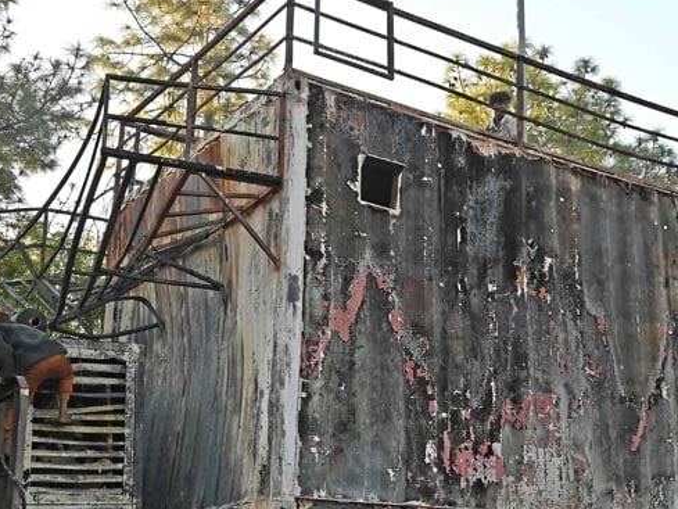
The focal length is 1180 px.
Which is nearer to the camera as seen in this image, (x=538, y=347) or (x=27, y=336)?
(x=27, y=336)

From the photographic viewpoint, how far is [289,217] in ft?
29.0

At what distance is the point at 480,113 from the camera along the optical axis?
76.9 ft

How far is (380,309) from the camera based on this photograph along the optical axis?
9.16 m

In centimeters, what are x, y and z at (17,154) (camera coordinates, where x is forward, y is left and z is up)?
(1395, 368, 114)

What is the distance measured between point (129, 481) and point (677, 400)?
5.37 m

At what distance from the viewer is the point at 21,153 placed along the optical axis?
1404cm

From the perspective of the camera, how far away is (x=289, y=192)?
8903 mm

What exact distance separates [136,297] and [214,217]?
3.86 feet

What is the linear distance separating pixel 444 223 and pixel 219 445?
2552mm

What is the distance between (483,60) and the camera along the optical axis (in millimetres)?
24939

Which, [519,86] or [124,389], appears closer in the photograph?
[124,389]

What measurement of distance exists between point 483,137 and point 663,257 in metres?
2.40

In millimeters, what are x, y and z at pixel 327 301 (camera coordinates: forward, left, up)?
(8874, 78, -355)

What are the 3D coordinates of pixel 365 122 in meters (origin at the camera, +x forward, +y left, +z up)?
(9.48, -0.22, 1.05)

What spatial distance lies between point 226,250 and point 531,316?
264 cm

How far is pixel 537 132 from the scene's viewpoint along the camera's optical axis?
22310 mm

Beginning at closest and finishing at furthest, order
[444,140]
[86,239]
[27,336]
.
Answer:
[27,336] < [444,140] < [86,239]

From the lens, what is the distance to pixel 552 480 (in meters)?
9.77

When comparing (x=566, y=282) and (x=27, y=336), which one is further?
(x=566, y=282)

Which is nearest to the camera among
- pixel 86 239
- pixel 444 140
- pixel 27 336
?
pixel 27 336

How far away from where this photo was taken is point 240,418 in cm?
883

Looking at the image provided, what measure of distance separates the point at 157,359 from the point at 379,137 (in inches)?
114
